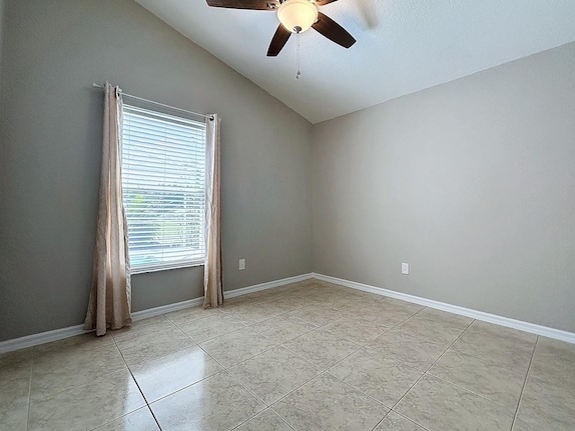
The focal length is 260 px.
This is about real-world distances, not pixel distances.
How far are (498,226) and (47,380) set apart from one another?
11.8 ft

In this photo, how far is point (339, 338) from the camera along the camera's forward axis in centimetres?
215

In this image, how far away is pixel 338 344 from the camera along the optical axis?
6.72ft

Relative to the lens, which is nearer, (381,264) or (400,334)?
(400,334)

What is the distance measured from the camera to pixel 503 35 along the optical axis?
2.02 meters

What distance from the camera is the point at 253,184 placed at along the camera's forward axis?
342cm

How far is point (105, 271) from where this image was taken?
2272 mm

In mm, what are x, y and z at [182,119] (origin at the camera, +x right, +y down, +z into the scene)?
(-1135, -1054, 2849)

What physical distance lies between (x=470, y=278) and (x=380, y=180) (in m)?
1.45

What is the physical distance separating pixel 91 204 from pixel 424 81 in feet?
11.5

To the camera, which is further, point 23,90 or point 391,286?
point 391,286

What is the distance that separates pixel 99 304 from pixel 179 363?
946 mm

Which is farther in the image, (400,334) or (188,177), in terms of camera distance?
(188,177)

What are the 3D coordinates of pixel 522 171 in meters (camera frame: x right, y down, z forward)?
(2.08, -0.39, 2.19)

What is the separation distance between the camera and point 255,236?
11.4 feet

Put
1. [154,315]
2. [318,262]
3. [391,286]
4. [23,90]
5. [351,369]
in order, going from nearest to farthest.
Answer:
[351,369] → [23,90] → [154,315] → [391,286] → [318,262]

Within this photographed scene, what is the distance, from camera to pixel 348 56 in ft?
8.53

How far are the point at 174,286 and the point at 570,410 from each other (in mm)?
3068

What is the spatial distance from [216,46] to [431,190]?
2.89 meters

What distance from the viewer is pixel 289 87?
3330 millimetres

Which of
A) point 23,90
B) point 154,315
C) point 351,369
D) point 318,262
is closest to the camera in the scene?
point 351,369

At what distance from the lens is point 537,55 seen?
6.88ft

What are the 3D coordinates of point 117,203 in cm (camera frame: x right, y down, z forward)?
(-149, -11, 235)
